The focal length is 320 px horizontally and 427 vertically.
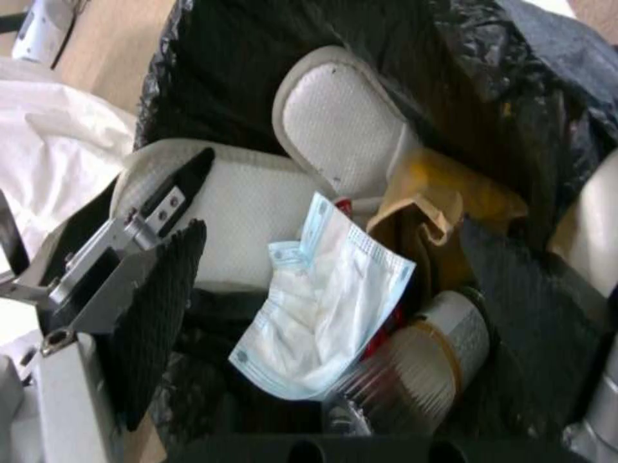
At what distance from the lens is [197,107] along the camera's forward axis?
0.741 ft

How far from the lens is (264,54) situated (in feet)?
0.723

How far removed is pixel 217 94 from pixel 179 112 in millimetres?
28

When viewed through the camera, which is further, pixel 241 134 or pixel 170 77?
pixel 241 134

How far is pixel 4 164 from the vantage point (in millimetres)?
478

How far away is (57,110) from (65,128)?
1.03 inches

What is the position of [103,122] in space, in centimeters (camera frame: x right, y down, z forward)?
(-38.9, -15.5, 58.6)

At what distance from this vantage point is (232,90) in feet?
0.750

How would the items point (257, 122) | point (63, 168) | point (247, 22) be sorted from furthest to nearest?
point (63, 168) > point (257, 122) > point (247, 22)

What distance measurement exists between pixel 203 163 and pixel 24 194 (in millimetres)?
427

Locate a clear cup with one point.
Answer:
(412, 366)

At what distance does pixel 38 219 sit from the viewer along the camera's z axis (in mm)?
471

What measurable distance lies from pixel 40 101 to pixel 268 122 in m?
0.529

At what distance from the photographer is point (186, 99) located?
218mm

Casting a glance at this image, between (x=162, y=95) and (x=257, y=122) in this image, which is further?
(x=257, y=122)

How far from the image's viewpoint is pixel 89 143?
561mm

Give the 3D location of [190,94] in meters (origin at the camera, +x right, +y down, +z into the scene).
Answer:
(-0.083, -0.072, 0.218)

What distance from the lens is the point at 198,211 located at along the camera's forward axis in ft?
0.829
